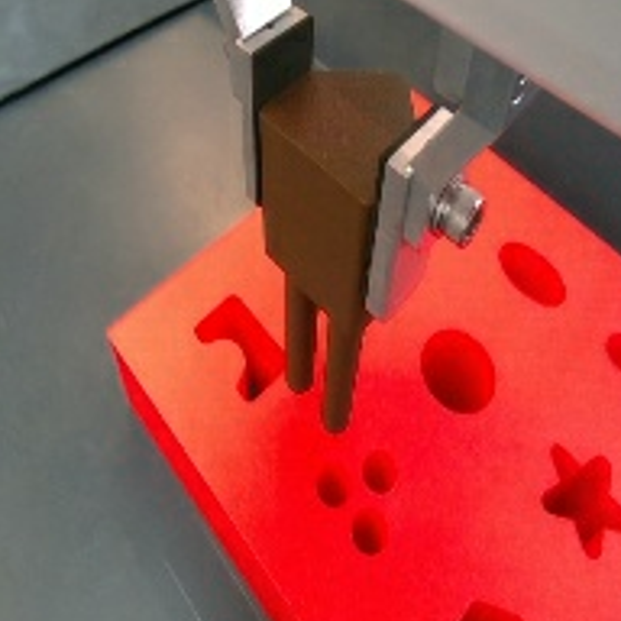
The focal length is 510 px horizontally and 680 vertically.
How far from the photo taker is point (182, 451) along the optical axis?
8.42 inches

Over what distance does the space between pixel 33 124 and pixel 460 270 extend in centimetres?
31.5

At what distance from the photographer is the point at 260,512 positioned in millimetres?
200

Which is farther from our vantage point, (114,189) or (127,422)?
(114,189)

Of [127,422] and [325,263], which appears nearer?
[325,263]

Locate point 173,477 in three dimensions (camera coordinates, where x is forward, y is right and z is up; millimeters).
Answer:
(255, -70, -64)

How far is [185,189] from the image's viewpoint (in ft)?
1.155

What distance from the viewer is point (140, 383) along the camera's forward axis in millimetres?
223

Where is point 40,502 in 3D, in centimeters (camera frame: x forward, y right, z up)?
(24.3, -13.3, -7.1)

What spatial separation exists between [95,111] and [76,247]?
0.106 meters

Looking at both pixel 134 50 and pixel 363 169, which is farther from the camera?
pixel 134 50

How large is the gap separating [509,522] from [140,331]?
0.173m

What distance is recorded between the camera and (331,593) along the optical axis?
7.39 inches

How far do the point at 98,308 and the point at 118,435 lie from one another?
0.067 metres

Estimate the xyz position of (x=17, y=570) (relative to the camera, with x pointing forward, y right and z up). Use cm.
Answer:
(22.7, -13.6, -9.1)

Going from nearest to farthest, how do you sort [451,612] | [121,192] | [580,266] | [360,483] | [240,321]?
1. [451,612]
2. [360,483]
3. [240,321]
4. [580,266]
5. [121,192]

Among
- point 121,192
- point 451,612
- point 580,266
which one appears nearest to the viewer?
point 451,612

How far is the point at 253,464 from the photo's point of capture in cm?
20.9

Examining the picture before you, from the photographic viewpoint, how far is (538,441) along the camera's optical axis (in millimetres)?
225

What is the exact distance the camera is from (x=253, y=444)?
0.699 feet

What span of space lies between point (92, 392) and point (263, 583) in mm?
131

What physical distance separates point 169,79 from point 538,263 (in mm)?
297

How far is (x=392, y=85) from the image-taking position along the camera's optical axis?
14.1 centimetres
